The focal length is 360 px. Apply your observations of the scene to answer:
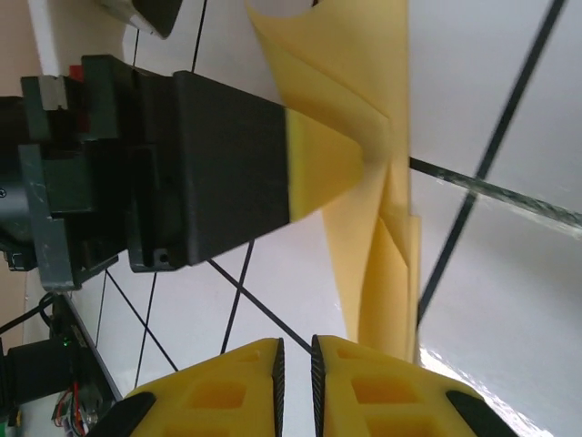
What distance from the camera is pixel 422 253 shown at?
0.448 ft

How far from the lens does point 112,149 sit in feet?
0.347

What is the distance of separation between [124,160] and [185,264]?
0.038m

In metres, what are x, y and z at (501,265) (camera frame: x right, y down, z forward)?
(0.070, 0.014, 0.118)

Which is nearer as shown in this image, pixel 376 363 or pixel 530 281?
pixel 376 363

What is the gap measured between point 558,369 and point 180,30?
28.0 cm

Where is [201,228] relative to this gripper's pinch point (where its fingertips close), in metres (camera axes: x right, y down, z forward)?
(-0.030, -0.033, 0.018)

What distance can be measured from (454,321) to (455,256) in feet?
0.078

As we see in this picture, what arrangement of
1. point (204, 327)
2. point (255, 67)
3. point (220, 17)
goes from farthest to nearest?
point (204, 327), point (220, 17), point (255, 67)

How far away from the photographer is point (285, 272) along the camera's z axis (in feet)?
0.616

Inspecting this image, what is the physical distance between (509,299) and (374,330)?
0.054m

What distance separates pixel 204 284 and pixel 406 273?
14.8 cm

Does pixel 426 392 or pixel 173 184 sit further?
pixel 173 184

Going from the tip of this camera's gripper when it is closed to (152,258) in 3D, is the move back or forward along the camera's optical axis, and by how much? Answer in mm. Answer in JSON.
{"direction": "forward", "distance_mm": 26}

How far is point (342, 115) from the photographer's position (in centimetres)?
15.7

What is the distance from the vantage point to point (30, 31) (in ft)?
1.660

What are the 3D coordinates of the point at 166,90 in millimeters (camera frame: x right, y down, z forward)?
(-38, -41, 111)

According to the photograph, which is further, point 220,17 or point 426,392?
point 220,17

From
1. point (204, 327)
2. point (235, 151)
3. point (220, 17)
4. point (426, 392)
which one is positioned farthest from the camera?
point (204, 327)

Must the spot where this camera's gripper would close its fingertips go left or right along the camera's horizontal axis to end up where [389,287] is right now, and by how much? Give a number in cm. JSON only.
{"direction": "right", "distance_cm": 3.8}

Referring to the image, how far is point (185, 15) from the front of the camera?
0.246 meters

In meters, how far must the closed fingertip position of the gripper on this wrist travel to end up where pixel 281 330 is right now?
0.101

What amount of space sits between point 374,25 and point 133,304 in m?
0.296

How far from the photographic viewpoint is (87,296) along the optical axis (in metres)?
0.415

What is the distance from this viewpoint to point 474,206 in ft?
0.403

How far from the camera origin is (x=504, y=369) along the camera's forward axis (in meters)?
0.118

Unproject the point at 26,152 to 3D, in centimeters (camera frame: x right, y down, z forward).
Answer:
(-6.9, -1.8, 9.3)
